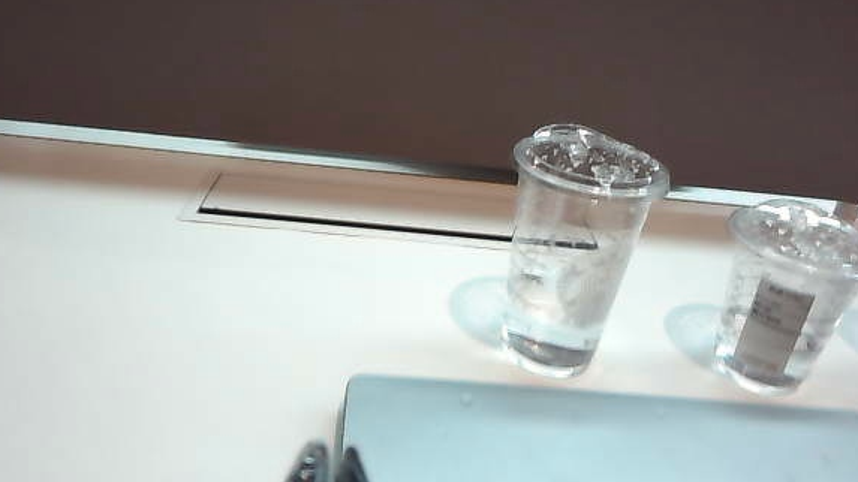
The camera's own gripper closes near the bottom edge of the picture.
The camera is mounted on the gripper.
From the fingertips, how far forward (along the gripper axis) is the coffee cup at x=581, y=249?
28.3 centimetres in the pointing direction.

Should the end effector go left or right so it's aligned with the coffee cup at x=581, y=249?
Hmm, right.

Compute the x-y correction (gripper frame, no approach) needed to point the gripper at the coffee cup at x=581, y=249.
Go 11.7 centimetres to the right and 14.8 centimetres down.

